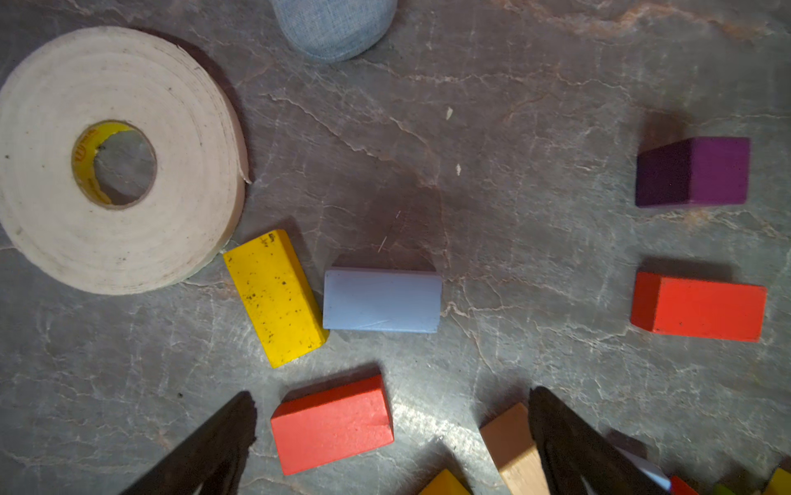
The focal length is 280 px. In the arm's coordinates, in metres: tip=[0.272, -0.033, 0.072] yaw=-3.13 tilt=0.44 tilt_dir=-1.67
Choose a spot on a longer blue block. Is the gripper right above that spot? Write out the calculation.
Longer blue block: pixel (372, 300)
Spot straight below the gripper: (387, 336)
Offset right in the image ≈ -0.009 m
Offset up in the image ≈ 0.023 m
Image right, in the arm's axes = (cos(yaw), sin(yaw)) = (cos(-3.13), sin(-3.13)) = (-1.000, -0.012)
Image up, in the arm's axes = (-sin(yaw), cos(yaw)) = (0.012, -1.000)
Move = offset right × image right + offset up × image up = -0.009 × (-1.000, -0.012) + 0.023 × (0.012, -1.000) = (0.009, -0.023) m
Goal = tip + move = (0.272, -0.033) + (0.009, -0.023) = (0.281, -0.056) m
Distance to move = √(0.009² + (-0.023)²) = 0.025 m
Lined up (within 0.02 m)? 0.025 ≥ 0.02, so no
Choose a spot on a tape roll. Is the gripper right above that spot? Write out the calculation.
Tape roll: pixel (105, 81)
Spot straight below the gripper: (387, 336)
Offset right in the image ≈ -0.140 m
Offset up in the image ≈ 0.126 m
Image right, in the arm's axes = (cos(yaw), sin(yaw)) = (cos(-3.13), sin(-3.13)) = (-1.000, -0.012)
Image up, in the arm's axes = (-sin(yaw), cos(yaw)) = (0.012, -1.000)
Move = offset right × image right + offset up × image up = -0.140 × (-1.000, -0.012) + 0.126 × (0.012, -1.000) = (0.142, -0.124) m
Goal = tip + move = (0.272, -0.033) + (0.142, -0.124) = (0.414, -0.157) m
Distance to move = √(0.142² + (-0.124)²) = 0.189 m
Lined up (within 0.02 m)? 0.189 ≥ 0.02, so no
